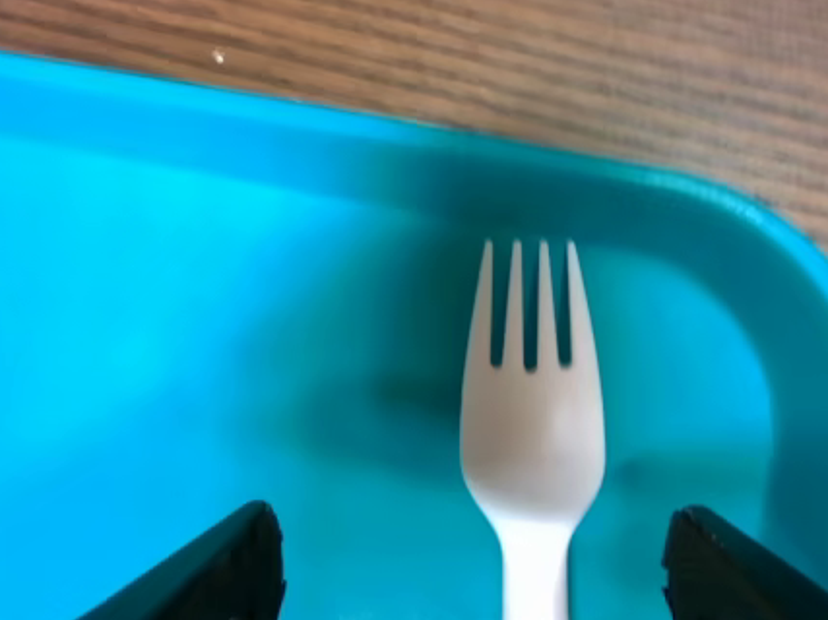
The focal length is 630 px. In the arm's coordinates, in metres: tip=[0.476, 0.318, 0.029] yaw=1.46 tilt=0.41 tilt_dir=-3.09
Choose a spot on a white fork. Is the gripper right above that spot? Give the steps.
White fork: at (532, 409)
Where the gripper would land: (479, 500)
Error right in the image ≈ 0.009 m
Error up in the image ≈ 0.016 m
Image right, in the arm's axes = (cos(yaw), sin(yaw)) = (cos(1.46), sin(1.46)) = (0.111, 0.994)
Image up, in the arm's axes = (-sin(yaw), cos(yaw)) = (-0.994, 0.111)
Move = error right * image right + error up * image up = 0.009 * (0.111, 0.994) + 0.016 * (-0.994, 0.111) = (-0.015, 0.011) m
Goal = tip + move = (0.476, 0.318) + (-0.015, 0.011) = (0.461, 0.329) m
Distance to move = sqrt((-0.015)^2 + 0.011^2) = 0.019 m
Lined up (within 0.02 m)? 0.019 < 0.02, so yes
